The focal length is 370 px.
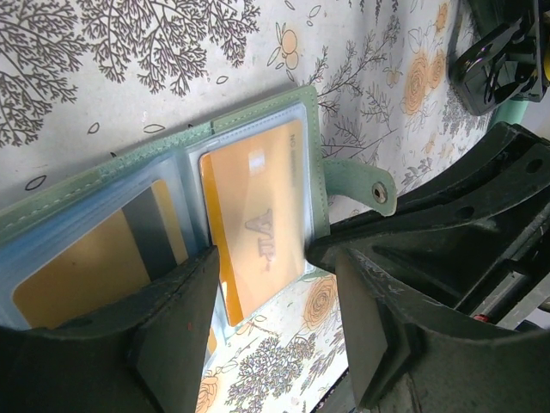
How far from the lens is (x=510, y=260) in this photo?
16.2 cm

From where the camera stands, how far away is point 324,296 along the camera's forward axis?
25.2 centimetres

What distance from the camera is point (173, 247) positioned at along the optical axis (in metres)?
0.127

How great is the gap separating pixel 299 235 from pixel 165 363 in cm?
11.2

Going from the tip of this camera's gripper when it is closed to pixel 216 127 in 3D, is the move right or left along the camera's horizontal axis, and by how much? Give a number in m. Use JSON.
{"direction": "left", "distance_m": 0.023}

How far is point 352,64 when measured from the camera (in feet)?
0.655

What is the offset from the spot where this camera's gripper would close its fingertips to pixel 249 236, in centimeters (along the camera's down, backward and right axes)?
(-0.8, -0.8, -1.2)

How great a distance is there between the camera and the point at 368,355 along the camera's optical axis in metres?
0.092

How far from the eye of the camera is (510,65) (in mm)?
356

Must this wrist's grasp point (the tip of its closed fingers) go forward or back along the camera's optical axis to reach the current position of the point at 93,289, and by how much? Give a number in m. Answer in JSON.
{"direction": "back", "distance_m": 0.043}

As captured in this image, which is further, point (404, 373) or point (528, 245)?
point (528, 245)

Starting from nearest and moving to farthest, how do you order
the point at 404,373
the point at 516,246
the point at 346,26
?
the point at 404,373
the point at 516,246
the point at 346,26

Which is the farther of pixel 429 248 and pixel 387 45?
pixel 387 45

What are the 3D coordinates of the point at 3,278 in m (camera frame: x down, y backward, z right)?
(0.016, -0.085, -0.062)

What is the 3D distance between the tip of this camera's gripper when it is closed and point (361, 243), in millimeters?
51

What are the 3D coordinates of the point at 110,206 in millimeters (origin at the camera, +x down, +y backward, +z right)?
(0, -104, -46)

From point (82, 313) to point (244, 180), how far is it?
0.071 m

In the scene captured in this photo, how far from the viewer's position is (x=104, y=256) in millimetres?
106

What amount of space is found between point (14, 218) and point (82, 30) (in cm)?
5.1

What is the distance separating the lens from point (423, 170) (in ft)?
1.108

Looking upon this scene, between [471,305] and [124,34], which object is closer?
[124,34]

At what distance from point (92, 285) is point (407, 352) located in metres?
0.086

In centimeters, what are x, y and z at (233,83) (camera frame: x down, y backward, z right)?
(-4.7, -14.2, -1.6)

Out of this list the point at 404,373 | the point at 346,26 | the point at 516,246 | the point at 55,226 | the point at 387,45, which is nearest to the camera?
the point at 404,373

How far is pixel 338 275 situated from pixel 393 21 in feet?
0.543

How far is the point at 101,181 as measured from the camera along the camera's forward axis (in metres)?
0.106
